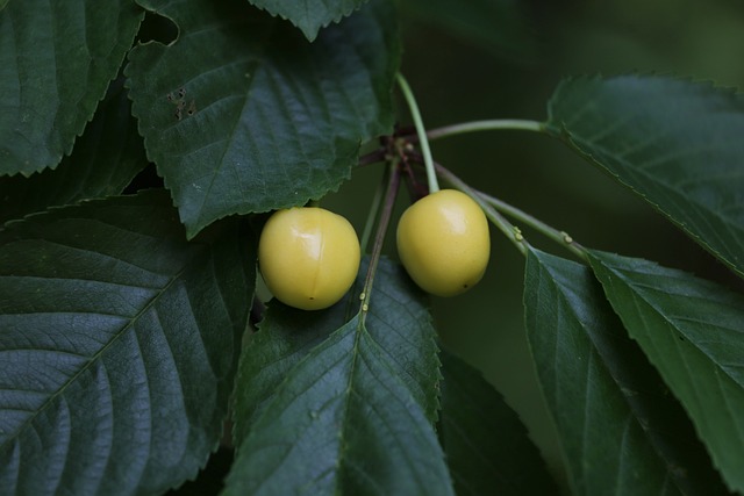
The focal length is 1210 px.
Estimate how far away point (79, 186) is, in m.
0.225
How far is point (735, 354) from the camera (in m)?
0.212
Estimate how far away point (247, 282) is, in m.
0.215
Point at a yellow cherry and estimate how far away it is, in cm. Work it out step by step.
Location: (444, 243)
Endpoints: (440, 191), (449, 295)
Apparent size = √((449 − 440)² + (295 − 191)²) = 104 px
Physical size ≈ 1.9 cm
Depth = focal length × physical size ÷ apparent size = 1210 × 1.9 ÷ 104 = 22.1 cm
